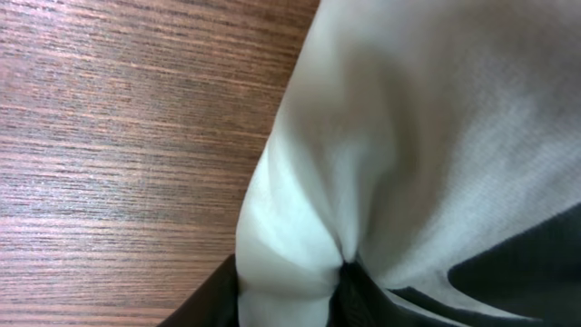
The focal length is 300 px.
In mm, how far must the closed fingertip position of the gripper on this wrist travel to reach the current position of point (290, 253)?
9

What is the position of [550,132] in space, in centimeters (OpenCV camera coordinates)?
(8.9, -1.1, 10.0)

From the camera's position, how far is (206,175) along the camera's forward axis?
3.64 inches

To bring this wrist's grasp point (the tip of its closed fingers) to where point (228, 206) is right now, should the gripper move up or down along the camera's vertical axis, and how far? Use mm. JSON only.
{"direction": "up", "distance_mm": 20}

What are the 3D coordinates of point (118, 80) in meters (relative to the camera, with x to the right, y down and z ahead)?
(-0.046, -0.022, 0.077)

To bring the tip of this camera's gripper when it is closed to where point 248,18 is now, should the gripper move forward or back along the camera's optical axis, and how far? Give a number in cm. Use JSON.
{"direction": "back", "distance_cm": 1.9}

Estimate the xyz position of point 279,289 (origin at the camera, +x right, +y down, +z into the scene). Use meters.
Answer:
(-0.004, 0.037, 0.086)

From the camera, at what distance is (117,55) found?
0.075 m

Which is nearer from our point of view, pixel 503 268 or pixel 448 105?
pixel 448 105

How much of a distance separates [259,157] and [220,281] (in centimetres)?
3.8

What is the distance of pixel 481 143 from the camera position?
100 millimetres

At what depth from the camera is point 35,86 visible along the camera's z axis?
2.93 inches

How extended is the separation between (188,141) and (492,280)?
5.34 inches

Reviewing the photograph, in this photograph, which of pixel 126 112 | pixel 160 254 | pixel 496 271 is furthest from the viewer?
pixel 496 271

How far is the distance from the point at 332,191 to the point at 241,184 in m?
0.030

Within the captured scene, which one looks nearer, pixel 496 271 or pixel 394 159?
pixel 394 159

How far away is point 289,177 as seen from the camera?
9.1 cm

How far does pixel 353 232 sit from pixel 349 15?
0.062 meters

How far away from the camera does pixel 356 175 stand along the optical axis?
0.305ft

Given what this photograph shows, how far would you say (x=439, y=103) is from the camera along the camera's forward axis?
0.307ft

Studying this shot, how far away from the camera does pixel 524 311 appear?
0.445 ft

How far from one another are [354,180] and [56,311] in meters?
0.114

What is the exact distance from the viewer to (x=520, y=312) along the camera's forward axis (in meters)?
0.136

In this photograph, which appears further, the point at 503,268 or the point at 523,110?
the point at 503,268

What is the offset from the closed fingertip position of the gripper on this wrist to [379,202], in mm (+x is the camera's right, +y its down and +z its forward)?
(31, -21, 4)

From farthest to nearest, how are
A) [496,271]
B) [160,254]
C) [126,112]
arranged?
[496,271], [160,254], [126,112]

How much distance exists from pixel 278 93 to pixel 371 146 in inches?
1.34
